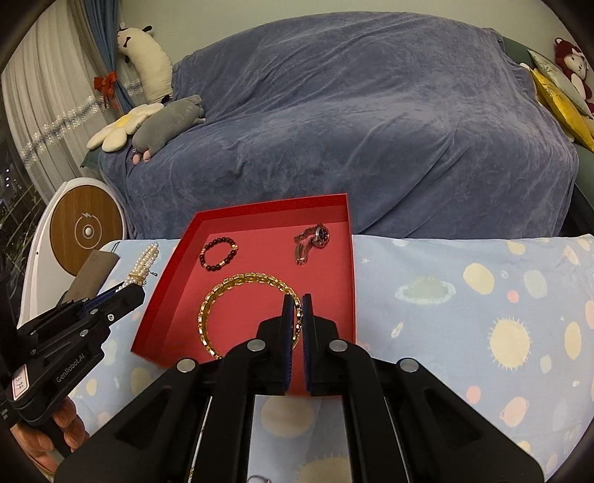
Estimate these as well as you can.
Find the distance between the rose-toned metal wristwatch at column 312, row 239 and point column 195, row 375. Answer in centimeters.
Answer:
About 26 cm, straight-line.
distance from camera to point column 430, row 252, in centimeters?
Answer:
Roughly 26 cm.
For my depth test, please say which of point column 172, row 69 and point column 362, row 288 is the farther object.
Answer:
Probably point column 172, row 69.
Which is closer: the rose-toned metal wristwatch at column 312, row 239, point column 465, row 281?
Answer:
Point column 465, row 281 is closer to the camera.
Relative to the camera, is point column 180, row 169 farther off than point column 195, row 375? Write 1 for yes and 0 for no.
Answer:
1
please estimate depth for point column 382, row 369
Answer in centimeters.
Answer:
I'd say 7 cm.
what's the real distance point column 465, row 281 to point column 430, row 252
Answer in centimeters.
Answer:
Approximately 6 cm.
